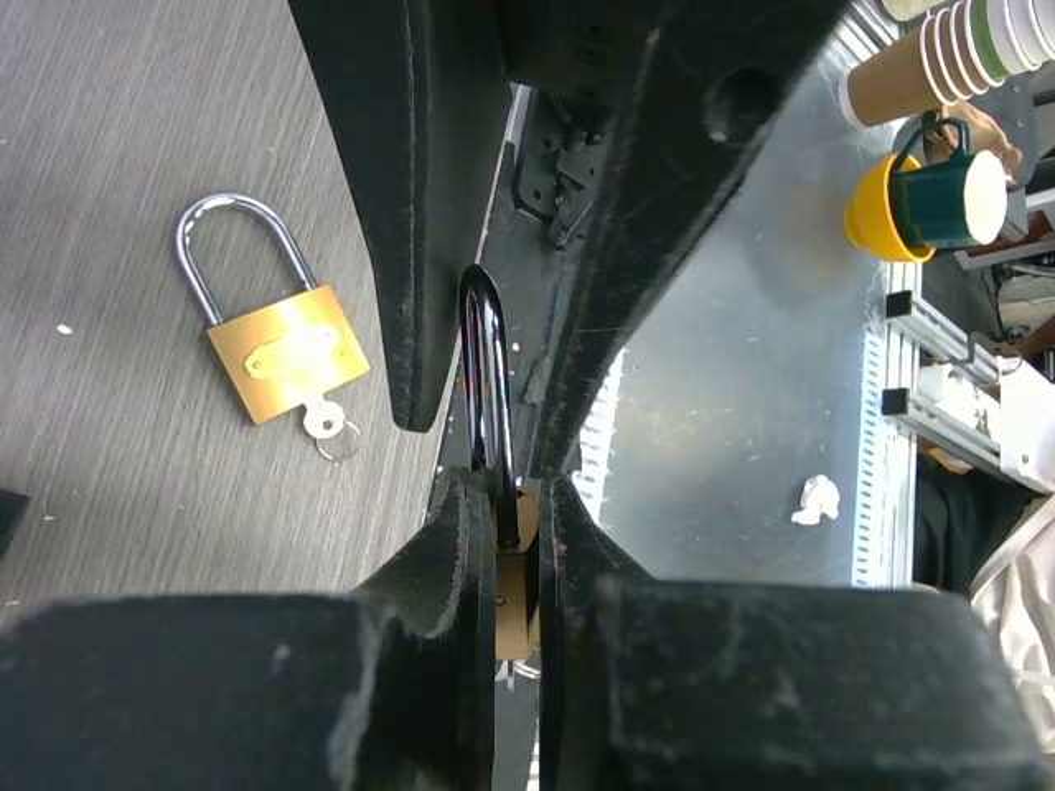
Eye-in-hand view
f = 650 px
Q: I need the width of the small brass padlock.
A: 2.2 inches
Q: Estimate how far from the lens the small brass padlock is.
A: 12.5 inches
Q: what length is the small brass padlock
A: 4.4 inches
